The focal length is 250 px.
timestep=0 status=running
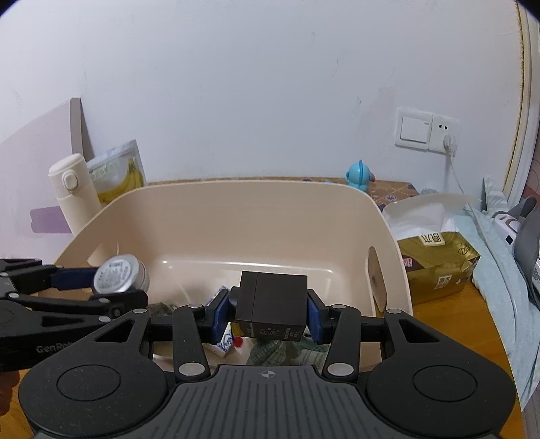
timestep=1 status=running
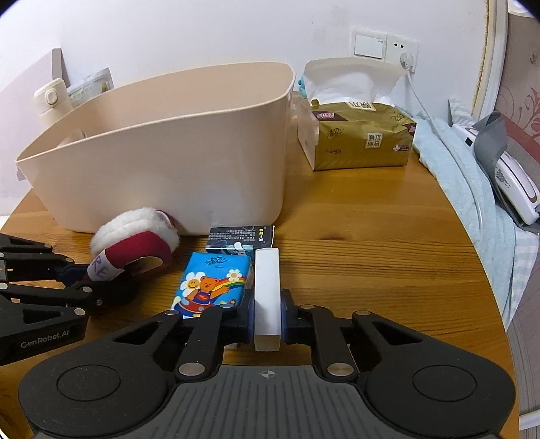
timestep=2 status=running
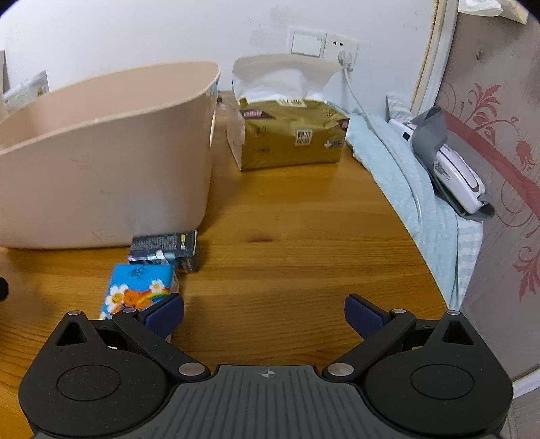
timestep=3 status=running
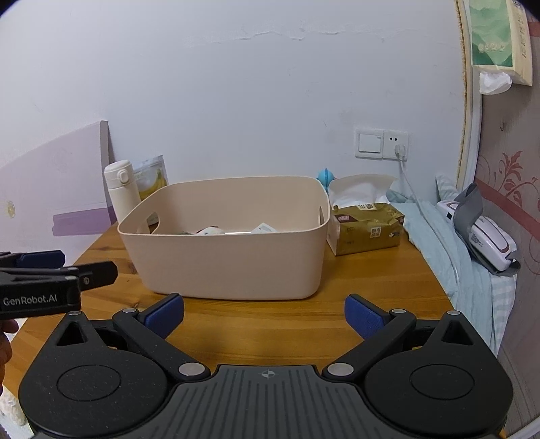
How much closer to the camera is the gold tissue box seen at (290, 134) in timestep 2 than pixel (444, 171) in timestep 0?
23.6 cm.
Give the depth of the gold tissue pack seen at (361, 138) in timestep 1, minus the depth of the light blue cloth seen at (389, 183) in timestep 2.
-6.1 cm.
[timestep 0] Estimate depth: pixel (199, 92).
Roughly 46.0 cm.
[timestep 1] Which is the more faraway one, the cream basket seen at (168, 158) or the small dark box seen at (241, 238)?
The small dark box.
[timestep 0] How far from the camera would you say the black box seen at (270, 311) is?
Roughly 11.9 cm.
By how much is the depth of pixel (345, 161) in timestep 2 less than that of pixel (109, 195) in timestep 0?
4.8 cm.
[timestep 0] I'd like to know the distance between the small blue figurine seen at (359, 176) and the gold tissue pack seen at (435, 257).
Roughly 25.1 cm.
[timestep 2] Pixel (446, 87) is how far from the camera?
Roughly 45.3 cm.
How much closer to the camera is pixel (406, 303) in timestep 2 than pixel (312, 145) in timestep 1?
8.8 cm.
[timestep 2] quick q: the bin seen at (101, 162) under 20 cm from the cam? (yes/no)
Yes.
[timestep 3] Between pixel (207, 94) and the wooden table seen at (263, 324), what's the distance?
Roughly 62.0 cm.
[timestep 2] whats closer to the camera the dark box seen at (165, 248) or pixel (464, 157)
The dark box seen at (165, 248).
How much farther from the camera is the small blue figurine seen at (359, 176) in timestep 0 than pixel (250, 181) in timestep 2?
17.3 cm.
